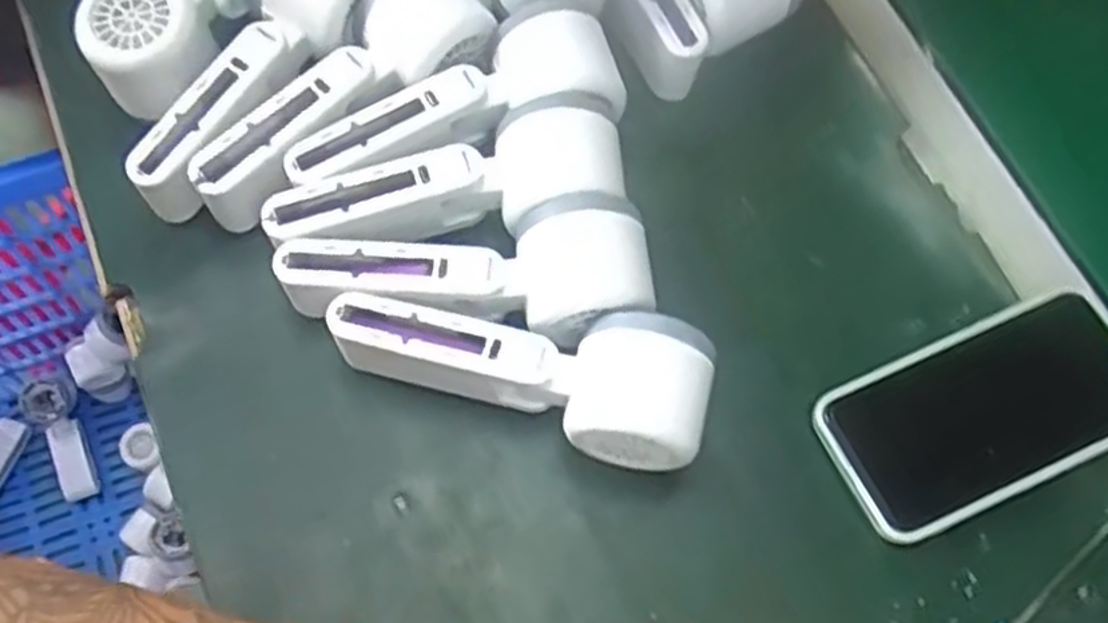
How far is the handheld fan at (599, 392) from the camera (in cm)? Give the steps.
Edges: (335, 347), (714, 370)
True span: about 16.6 cm
Span in pixels = sqrt((714 - 335)^2 + (370 - 347)^2) = 380 px
Focal length: about 920 px
Depth = focal length * true span / span in pixels = 920 * 16.6 / 380 = 40.2 cm
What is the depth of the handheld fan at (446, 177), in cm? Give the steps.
Edges: (274, 245), (618, 138)
True span: about 16.7 cm
Span in pixels = sqrt((618 - 274)^2 + (245 - 138)^2) = 360 px
Depth = focal length * true span / span in pixels = 920 * 16.7 / 360 = 42.7 cm
